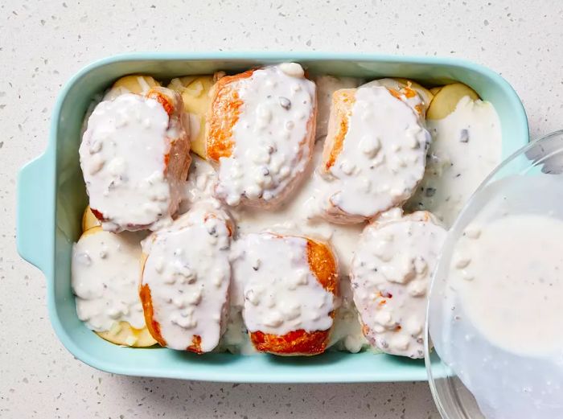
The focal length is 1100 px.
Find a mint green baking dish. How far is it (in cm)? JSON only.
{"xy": [69, 201], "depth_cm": 79.5}
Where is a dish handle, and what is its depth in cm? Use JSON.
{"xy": [35, 211], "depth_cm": 76.6}
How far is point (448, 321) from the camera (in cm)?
74.0
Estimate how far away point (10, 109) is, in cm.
83.7
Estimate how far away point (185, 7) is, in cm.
82.6
